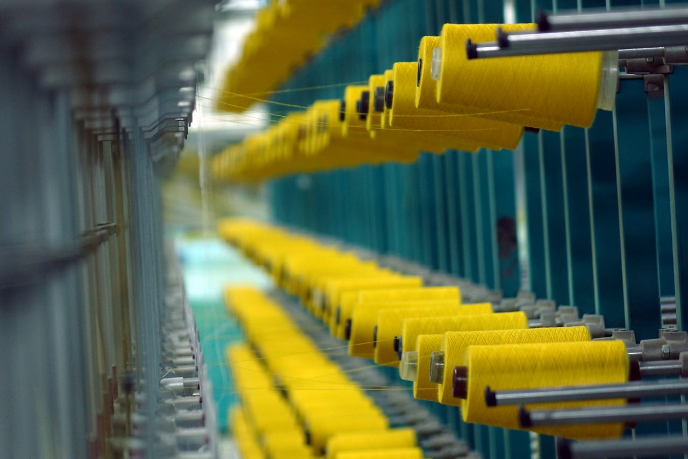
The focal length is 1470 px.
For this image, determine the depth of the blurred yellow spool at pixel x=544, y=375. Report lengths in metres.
approx. 1.391 metres
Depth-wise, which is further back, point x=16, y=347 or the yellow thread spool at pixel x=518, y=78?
the yellow thread spool at pixel x=518, y=78
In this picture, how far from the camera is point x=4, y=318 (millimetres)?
approx. 992 millimetres
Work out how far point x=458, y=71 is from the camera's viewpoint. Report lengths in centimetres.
approx. 135.4 centimetres
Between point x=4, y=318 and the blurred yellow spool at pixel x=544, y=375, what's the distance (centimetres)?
approx. 58.4 centimetres
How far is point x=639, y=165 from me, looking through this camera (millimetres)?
approx. 1761 millimetres
